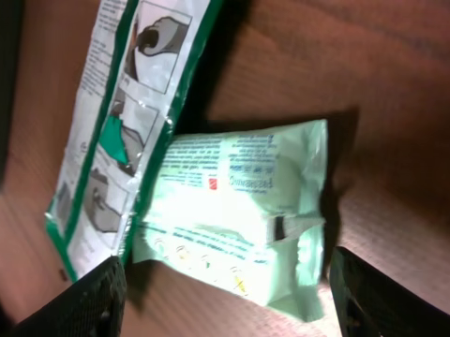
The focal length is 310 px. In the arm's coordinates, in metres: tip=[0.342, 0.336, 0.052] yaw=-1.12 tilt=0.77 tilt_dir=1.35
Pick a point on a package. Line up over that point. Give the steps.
Package: at (232, 227)
Where the gripper would land: (270, 255)
Offset right in the image ≈ -0.020 m
Offset up in the image ≈ 0.009 m
Image right, in the arm's axes = (cos(yaw), sin(yaw)) = (cos(-1.12), sin(-1.12)) = (0.436, -0.900)
Image up, in the arm's axes = (-sin(yaw), cos(yaw)) = (0.900, 0.436)
Move = offset right · image right + offset up · image up = -0.020 · (0.436, -0.900) + 0.009 · (0.900, 0.436) = (-0.001, 0.022) m
Goal = tip + move = (0.342, 0.336) + (-0.001, 0.022) = (0.341, 0.358) m
Length of the move = √((-0.001)² + 0.022²) = 0.022 m
Lined up before moving (within 0.02 m)? 0.022 ≥ 0.02, so no
